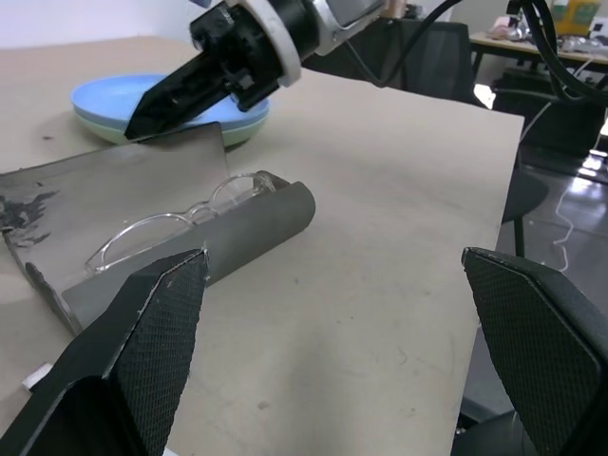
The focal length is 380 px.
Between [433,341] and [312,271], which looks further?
[312,271]

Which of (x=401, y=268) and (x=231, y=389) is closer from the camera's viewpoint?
(x=231, y=389)

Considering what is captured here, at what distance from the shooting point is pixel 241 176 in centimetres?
31.4

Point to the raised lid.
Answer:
[142, 180]

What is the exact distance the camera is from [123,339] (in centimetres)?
5.9

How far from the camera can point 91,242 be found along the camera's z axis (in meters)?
0.223

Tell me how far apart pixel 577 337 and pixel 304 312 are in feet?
0.518

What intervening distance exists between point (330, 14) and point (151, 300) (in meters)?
0.227

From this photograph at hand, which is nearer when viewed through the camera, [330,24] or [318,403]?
[318,403]

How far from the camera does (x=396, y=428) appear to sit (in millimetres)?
160

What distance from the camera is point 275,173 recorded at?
1.128ft

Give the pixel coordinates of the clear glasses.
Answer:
(181, 218)

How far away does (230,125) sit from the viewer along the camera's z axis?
35.9 centimetres

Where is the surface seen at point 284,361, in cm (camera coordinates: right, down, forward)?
(-0.9, 6.4, 18.1)

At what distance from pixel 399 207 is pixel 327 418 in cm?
20.1

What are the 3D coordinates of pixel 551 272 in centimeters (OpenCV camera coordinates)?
(5.1, 0.9, 7.7)

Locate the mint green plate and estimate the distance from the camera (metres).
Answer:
(234,132), 0.366 metres

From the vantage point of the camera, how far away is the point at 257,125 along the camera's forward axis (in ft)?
1.274

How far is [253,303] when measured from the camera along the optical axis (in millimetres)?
210

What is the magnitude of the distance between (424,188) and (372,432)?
0.249 meters
